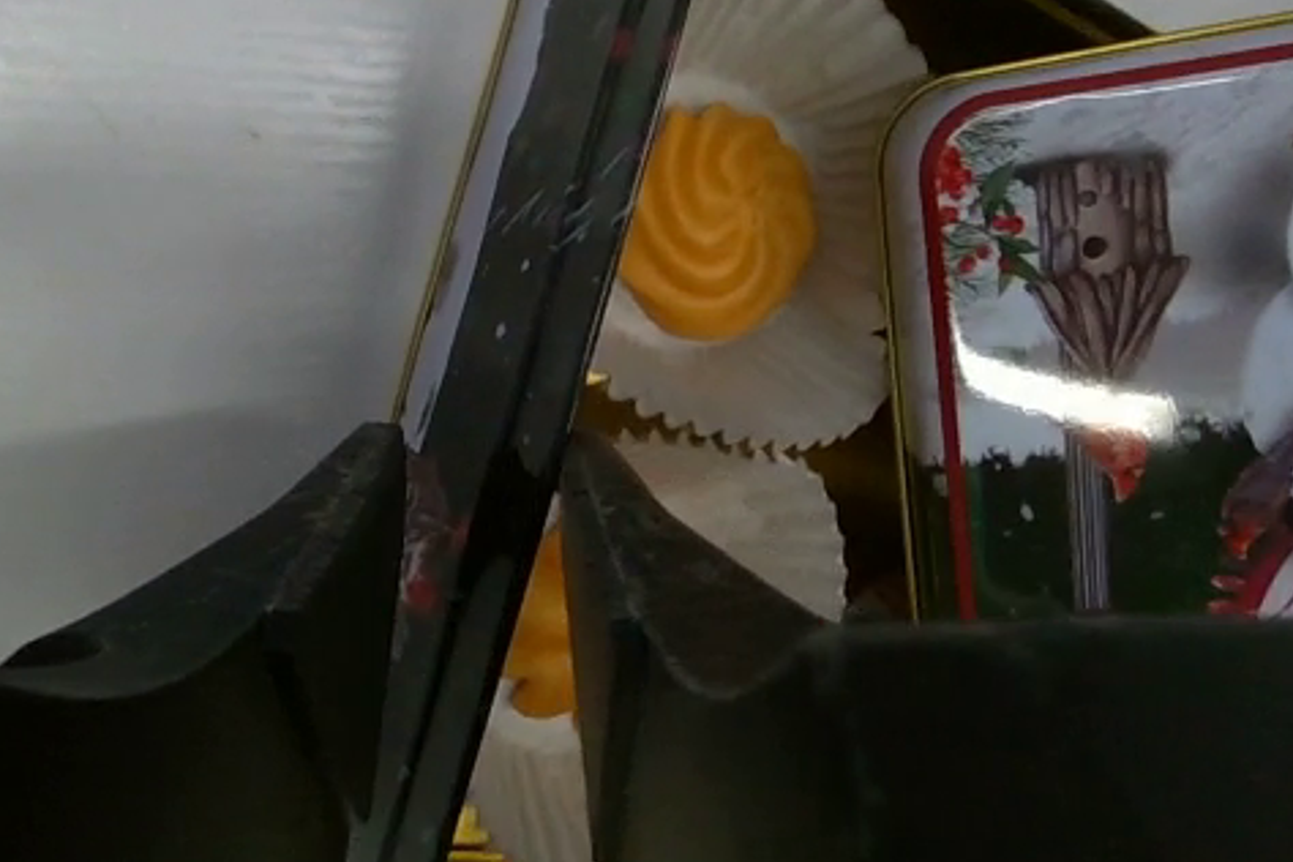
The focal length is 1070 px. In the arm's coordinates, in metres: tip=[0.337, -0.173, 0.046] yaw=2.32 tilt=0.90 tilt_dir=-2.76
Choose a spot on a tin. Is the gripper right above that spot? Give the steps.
Tin: at (555, 205)
Spot straight below the gripper: (478, 445)
Offset right in the picture ≈ 0.003 m
Offset up in the picture ≈ 0.033 m
Picture right, in the arm's axes = (cos(yaw), sin(yaw)) = (cos(2.32), sin(2.32)) = (-0.681, 0.732)
Picture up, in the arm's axes = (-sin(yaw), cos(yaw)) = (-0.732, -0.681)
Move = offset right · picture right + offset up · picture up = 0.003 · (-0.681, 0.732) + 0.033 · (-0.732, -0.681) = (-0.026, -0.020) m
Target = tip + move = (0.337, -0.173) + (-0.026, -0.020) = (0.311, -0.193) m
Length of the move = √((-0.026)² + (-0.020)²) = 0.033 m
Lined up (within 0.02 m)? 0.033 ≥ 0.02, so no
